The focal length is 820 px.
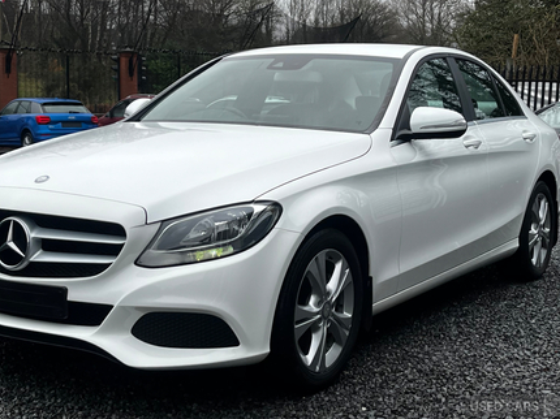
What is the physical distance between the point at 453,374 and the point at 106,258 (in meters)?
1.79

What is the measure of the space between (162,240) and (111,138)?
124 cm

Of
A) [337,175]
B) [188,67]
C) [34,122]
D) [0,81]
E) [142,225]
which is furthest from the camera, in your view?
[188,67]

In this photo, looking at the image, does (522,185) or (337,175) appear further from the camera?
(522,185)

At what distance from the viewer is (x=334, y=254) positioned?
11.6 feet

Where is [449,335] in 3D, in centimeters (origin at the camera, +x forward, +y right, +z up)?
(457, 93, -69)

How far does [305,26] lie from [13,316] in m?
26.2

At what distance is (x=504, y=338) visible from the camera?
452 centimetres

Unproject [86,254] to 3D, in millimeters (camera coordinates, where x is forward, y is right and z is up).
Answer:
(3095, -734, -170)

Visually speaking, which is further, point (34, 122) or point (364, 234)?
point (34, 122)

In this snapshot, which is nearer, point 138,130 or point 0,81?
point 138,130

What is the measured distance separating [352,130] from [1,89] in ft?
79.3

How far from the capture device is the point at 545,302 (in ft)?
17.5

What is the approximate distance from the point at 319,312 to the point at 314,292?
0.10 meters

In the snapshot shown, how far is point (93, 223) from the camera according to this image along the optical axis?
10.1 feet

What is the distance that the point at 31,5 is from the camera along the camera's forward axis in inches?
1396

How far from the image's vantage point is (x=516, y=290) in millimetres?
5658

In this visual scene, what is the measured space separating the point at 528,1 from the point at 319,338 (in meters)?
22.2

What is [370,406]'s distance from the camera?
3.46 m

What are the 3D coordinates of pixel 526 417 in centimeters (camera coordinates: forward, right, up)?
(340, 100, -84)

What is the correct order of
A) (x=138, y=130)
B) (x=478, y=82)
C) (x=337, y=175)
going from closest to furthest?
1. (x=337, y=175)
2. (x=138, y=130)
3. (x=478, y=82)

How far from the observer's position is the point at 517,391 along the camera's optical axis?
12.2 feet

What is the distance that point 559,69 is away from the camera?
18.2 metres
